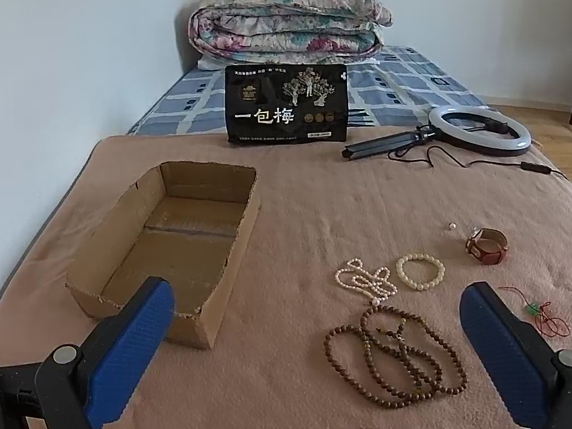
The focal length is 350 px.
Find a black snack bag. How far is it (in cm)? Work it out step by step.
Location: (287, 104)
Edges: (225, 104), (347, 104)
Size in pixels = 347 - 225 = 122 px
Physical size ≈ 23.6 cm
Depth = focal length × physical size / size in pixels = 350 × 23.6 / 122 = 67.7 cm
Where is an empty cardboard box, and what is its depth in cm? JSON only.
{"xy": [168, 242], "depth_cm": 43.3}
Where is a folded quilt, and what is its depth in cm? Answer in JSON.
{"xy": [287, 19], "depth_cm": 116.5}
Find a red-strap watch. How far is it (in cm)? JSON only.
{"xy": [486, 246], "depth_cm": 43.2}
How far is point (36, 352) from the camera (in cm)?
26.8
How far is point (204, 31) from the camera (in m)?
1.130
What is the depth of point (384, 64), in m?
1.332
